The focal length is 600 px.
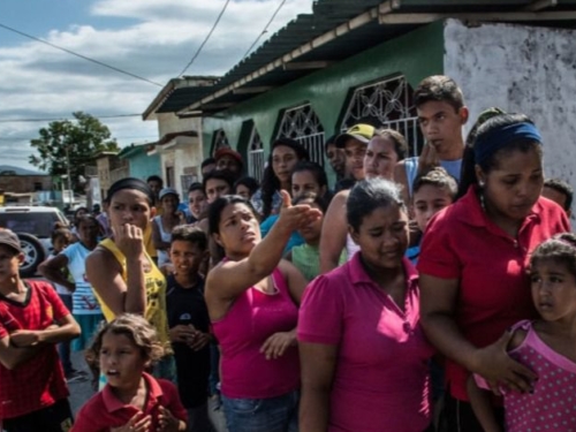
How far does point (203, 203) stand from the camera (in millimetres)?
5853

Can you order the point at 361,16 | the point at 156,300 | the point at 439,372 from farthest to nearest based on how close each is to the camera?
the point at 361,16
the point at 156,300
the point at 439,372

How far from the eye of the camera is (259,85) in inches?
362

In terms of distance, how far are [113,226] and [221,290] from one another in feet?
2.87

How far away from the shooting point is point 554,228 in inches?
77.6

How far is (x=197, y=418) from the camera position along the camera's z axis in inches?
135

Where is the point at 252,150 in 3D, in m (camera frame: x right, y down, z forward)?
(-0.63, -1.20, 11.18)

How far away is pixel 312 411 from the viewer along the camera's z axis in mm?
1923

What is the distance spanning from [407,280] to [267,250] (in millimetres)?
526

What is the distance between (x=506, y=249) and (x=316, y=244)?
1372 millimetres

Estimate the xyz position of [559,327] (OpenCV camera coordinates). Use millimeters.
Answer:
(817, 338, 1758)

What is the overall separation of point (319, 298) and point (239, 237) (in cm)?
79

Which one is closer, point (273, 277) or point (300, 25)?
point (273, 277)

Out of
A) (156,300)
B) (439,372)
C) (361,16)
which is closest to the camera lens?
(439,372)

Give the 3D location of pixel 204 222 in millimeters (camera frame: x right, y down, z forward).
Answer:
(-575, 48, 4274)

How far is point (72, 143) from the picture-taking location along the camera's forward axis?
55.1 metres

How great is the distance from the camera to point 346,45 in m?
6.19

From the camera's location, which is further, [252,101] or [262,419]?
[252,101]

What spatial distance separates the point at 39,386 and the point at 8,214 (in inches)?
370

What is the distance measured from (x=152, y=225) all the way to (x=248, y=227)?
3409 millimetres

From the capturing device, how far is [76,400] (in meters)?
5.53

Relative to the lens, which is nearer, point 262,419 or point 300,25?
point 262,419

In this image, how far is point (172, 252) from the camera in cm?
363
